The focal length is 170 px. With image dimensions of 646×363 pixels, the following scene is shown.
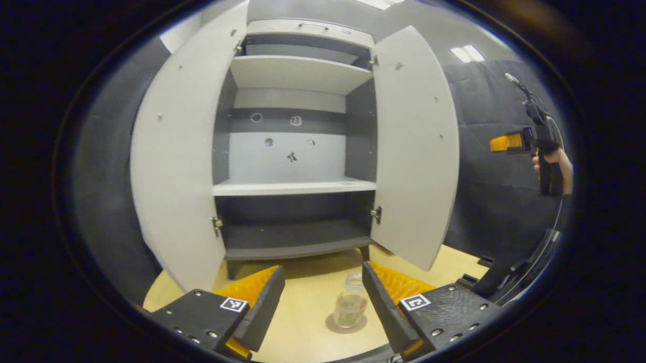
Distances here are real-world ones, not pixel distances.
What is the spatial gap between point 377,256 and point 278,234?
16.77 inches

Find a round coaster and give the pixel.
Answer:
(332, 324)

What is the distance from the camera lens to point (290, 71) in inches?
19.81

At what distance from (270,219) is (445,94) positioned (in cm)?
81.5

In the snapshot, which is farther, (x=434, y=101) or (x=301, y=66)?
(x=301, y=66)

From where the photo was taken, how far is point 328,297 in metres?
0.404

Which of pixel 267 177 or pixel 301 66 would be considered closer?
pixel 301 66

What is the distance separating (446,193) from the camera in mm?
294

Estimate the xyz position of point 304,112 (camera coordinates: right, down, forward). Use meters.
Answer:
(-0.081, -0.359, 0.703)

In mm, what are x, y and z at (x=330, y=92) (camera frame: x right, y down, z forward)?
(38, -500, 720)

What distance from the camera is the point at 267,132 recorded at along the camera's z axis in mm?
669

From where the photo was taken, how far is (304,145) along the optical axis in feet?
2.408

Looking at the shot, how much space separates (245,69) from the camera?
1.447 feet

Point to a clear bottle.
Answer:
[350,303]

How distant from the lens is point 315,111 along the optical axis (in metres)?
0.718

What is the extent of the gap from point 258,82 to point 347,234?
807 millimetres

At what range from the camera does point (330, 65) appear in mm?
471

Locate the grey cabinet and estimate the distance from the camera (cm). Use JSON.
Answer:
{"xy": [294, 148], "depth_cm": 72.2}

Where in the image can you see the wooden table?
[309,315]

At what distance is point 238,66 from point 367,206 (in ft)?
2.538

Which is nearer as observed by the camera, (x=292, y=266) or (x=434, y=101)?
(x=434, y=101)

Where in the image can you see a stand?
[512,273]
